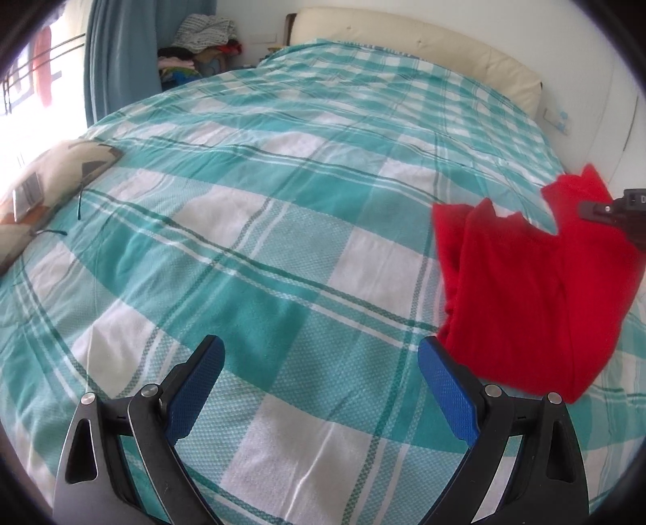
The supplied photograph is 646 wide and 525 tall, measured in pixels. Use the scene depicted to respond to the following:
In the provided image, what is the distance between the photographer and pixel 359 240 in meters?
0.230

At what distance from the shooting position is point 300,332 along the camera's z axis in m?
0.170

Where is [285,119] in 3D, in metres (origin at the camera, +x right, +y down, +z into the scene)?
(-0.066, -0.283, 0.412)

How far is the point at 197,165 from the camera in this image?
0.295m

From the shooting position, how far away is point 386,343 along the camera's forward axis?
0.570ft

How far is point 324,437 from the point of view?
4.92 inches

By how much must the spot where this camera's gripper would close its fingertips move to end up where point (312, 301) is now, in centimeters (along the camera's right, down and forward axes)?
(-0.6, -0.9, 5.7)

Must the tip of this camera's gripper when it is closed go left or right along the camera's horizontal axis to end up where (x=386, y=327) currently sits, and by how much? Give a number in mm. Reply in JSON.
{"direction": "right", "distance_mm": 51}

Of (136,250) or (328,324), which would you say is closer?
(328,324)

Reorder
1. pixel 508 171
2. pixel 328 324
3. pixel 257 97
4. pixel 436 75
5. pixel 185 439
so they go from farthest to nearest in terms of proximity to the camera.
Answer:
pixel 436 75 → pixel 257 97 → pixel 508 171 → pixel 328 324 → pixel 185 439

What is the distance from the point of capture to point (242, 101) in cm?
51.5

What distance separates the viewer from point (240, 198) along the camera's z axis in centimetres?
25.2

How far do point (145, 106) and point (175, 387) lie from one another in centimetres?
90.5

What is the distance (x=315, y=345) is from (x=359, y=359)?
3.3cm

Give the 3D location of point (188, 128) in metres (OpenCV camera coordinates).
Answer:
(-0.261, -0.278, 0.387)

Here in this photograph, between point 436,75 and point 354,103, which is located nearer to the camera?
point 354,103

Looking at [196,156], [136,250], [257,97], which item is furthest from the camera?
[257,97]

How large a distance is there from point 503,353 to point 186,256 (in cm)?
28.6

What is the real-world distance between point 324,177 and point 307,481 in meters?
0.294

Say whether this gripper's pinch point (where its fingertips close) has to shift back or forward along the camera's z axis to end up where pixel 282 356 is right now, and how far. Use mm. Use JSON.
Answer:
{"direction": "forward", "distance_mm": 26}

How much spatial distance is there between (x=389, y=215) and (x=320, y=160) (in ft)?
0.413

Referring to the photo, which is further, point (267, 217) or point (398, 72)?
point (398, 72)

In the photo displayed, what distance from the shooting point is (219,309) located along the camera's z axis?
0.172 m

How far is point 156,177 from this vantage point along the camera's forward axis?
0.277 meters

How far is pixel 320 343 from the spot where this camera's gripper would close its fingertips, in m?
0.040

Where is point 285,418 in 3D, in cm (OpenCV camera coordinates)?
(-2.1, 9.0, 12.9)
